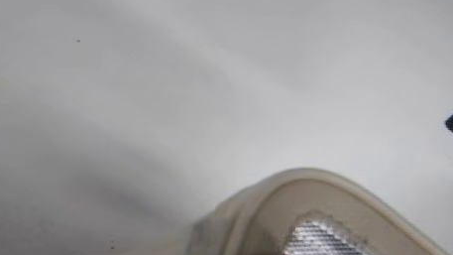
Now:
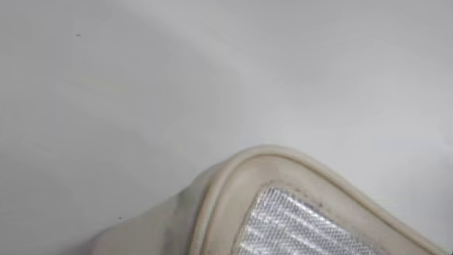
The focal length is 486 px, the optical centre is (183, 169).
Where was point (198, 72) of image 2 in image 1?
[189, 81]
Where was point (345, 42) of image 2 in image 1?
[342, 53]
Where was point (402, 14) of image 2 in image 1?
[398, 26]
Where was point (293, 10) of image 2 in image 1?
[289, 17]
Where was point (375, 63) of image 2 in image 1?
[372, 77]
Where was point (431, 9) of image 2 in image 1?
[426, 22]
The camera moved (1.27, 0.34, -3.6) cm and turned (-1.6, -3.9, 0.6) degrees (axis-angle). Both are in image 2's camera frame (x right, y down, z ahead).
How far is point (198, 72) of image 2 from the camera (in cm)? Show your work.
Match in image 1: (189, 81)
Lens distortion: small
With the camera's turn undone = (189, 81) rotated by (1.6, 3.9, -0.6) degrees = (221, 66)
Shift in x = 221 - 198 = 23 px
Pixels from centre = 221 - 183 = 38 px
Depth = (focal length * move right - pixels from centre * move ahead) / shift = (486 * 1.27 - 38 * (-3.6)) / 23 = (617.22 - (-136.8)) / 23 = 754.02 / 23 = 32.8 cm
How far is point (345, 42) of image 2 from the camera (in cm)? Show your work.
Match in image 1: (342, 53)
Lens distortion: small
With the camera's turn undone = (342, 53) rotated by (1.6, 3.9, -0.6) degrees = (379, 34)
Shift in x = 379 - 345 = 34 px
Pixels from centre = 379 - 183 = 196 px
Depth = (focal length * move right - pixels from centre * move ahead) / shift = (486 * 1.27 - 196 * (-3.6)) / 34 = (617.22 - (-705.6)) / 34 = 1322.82 / 34 = 38.9 cm
